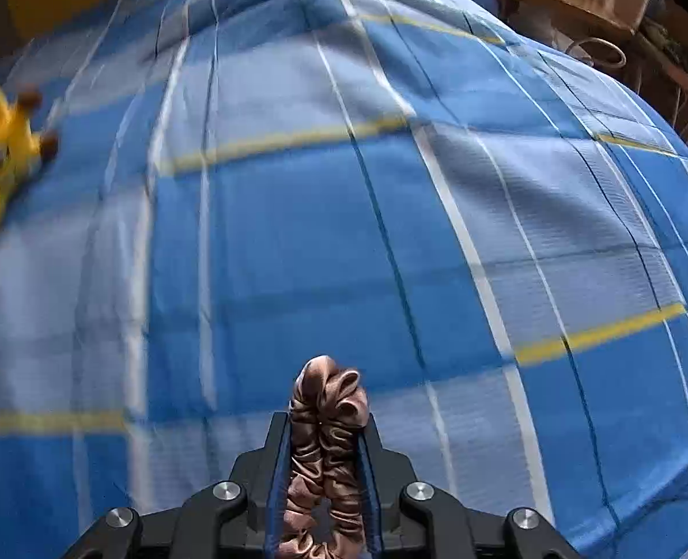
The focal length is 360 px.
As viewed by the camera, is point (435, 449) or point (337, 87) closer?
point (435, 449)

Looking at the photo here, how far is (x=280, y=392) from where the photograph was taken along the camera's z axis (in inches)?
5.58

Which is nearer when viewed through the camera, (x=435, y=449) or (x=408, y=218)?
(x=435, y=449)

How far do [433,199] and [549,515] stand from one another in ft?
0.561

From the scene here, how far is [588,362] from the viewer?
146 mm

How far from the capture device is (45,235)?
0.186 metres

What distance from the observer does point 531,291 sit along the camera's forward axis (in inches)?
6.50

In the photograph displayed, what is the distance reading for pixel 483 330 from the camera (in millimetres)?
156

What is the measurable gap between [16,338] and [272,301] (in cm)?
17.1

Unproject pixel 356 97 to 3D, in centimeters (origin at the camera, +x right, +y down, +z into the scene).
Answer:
(1.0, -13.1, 23.1)

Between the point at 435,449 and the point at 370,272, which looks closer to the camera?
the point at 435,449

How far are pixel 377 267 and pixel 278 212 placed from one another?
61mm

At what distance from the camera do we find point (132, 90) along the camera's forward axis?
275 millimetres

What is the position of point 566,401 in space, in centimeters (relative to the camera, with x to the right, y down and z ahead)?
(10.8, 5.3, 13.7)

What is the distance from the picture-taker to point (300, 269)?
0.170 meters

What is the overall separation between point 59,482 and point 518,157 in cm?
33.1

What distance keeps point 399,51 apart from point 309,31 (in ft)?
0.289

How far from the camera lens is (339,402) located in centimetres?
10.2

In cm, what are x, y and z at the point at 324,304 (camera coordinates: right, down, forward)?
(-0.9, 1.1, 16.1)

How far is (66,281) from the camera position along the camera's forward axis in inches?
6.63

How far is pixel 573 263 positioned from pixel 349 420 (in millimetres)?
159

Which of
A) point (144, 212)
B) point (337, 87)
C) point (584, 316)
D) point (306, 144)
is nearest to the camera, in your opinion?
point (584, 316)

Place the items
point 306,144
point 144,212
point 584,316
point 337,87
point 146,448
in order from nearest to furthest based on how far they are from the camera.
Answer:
point 146,448 < point 584,316 < point 144,212 < point 306,144 < point 337,87
